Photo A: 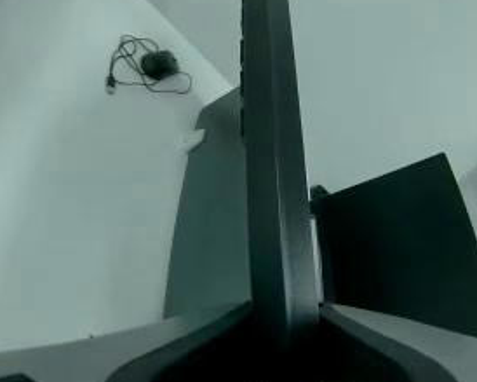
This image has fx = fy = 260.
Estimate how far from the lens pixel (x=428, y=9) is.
83.7 centimetres
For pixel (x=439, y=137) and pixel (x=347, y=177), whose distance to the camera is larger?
pixel (x=347, y=177)
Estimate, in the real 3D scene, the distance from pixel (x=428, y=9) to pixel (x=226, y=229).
130.7 centimetres
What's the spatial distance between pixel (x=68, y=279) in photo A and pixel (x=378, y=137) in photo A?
183.6 centimetres
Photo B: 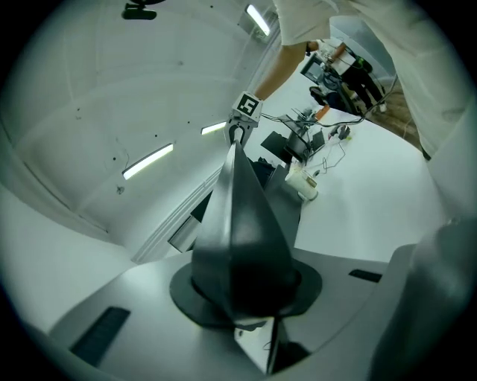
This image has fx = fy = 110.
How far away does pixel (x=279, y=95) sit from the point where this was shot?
272.7 centimetres
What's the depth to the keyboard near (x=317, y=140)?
96.9 centimetres
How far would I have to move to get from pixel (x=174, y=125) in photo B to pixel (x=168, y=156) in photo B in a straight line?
89.1 centimetres
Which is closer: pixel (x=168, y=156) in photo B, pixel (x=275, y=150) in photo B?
pixel (x=275, y=150) in photo B
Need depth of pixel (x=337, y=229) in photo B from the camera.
31.4 centimetres
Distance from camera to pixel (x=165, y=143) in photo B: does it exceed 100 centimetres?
yes
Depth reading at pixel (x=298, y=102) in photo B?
259.4 centimetres
